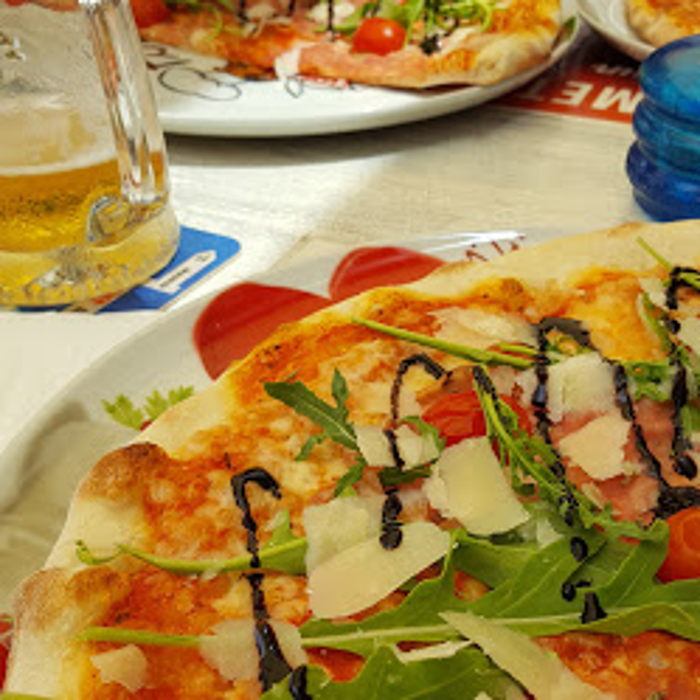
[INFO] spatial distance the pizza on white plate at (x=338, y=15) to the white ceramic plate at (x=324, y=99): 125 mm.
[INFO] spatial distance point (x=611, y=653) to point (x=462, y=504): 70 mm.
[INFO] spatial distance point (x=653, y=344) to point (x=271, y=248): 184 mm.
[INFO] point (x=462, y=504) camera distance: 569 mm.
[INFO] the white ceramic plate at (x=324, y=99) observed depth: 828 mm.
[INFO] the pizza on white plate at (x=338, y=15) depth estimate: 933 mm.
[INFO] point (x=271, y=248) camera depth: 744 mm.
